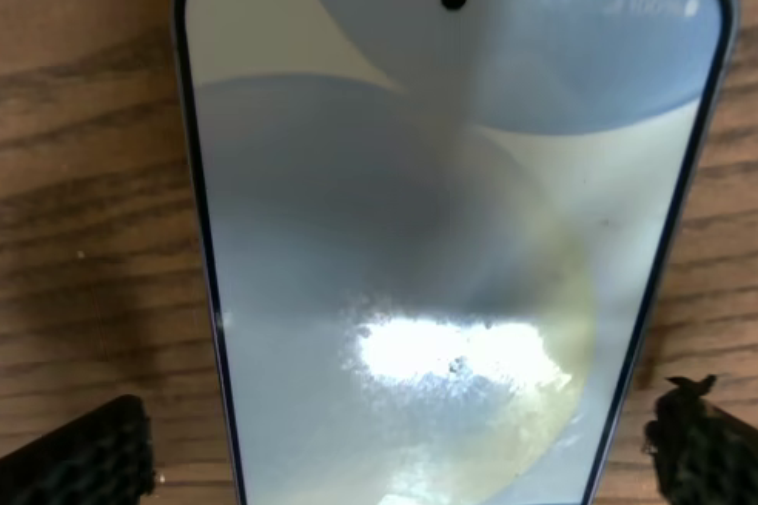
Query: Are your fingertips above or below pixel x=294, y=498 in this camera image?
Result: above
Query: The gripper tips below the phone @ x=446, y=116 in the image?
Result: yes
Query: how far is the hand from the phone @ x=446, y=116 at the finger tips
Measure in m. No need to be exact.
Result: 0.06 m
